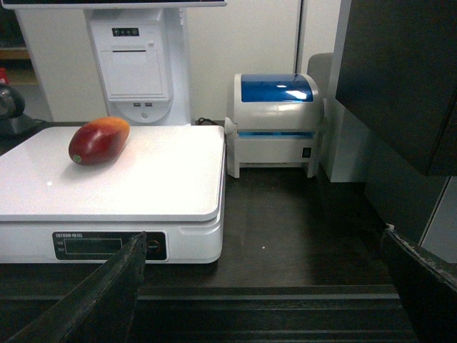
Relative to my fingertips, how far to the side is the mango (m)?
Answer: left: 0.201 m
